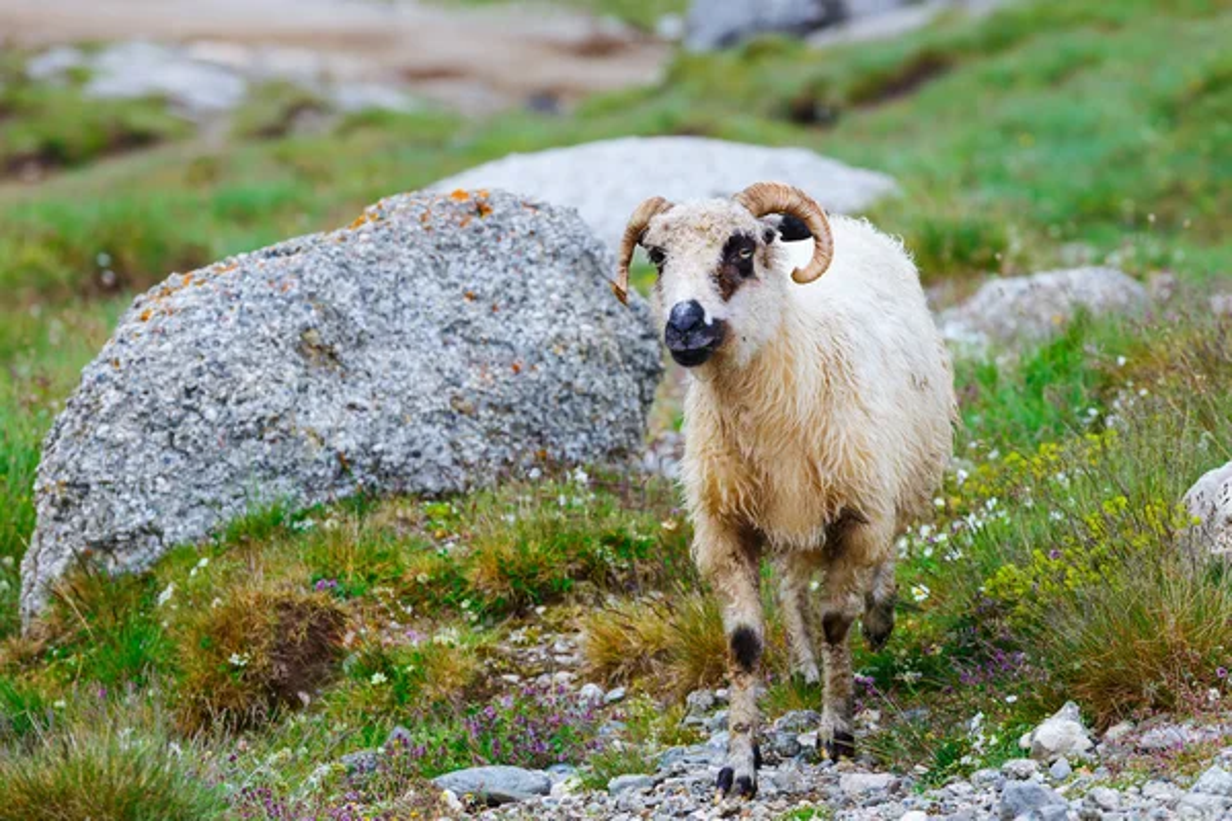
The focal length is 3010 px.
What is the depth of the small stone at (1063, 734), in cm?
1251.6
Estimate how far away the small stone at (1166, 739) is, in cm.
1211.7
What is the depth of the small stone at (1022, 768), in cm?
1227.7
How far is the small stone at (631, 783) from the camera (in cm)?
1353.1
